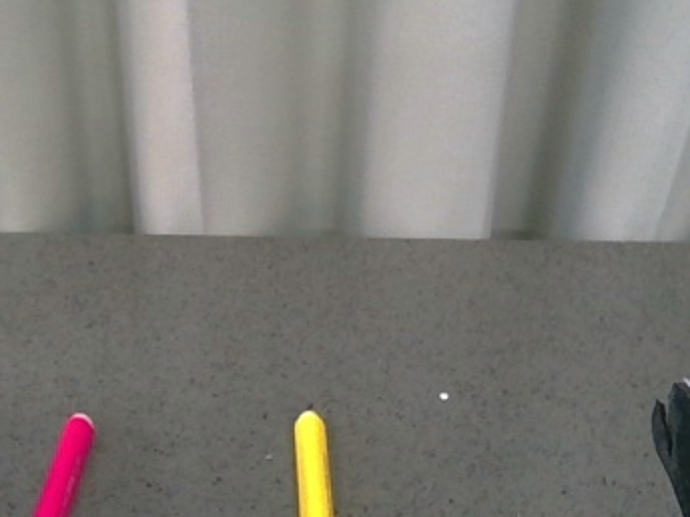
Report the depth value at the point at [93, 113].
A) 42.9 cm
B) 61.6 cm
B
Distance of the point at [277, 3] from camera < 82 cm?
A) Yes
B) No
A
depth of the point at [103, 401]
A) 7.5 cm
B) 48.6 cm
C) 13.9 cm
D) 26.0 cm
B
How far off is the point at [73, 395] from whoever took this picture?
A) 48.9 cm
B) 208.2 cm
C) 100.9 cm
A
